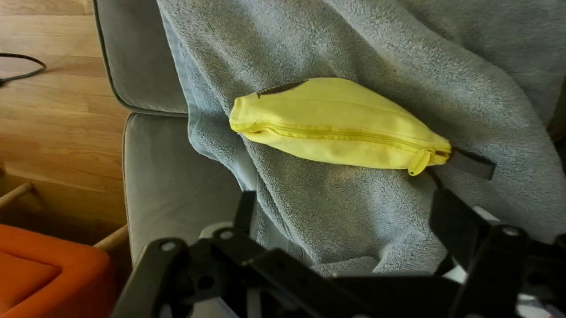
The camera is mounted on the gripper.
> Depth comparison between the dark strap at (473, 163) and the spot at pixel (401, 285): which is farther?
The more distant is the dark strap at (473, 163).
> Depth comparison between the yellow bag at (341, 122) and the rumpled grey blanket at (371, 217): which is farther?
The more distant is the rumpled grey blanket.
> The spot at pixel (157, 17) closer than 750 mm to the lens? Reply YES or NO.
YES
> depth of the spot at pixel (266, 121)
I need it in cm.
That's 30 cm.
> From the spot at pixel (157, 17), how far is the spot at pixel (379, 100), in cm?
About 27 cm.
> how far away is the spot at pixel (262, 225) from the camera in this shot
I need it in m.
The spot at pixel (262, 225) sits about 0.40 m away.
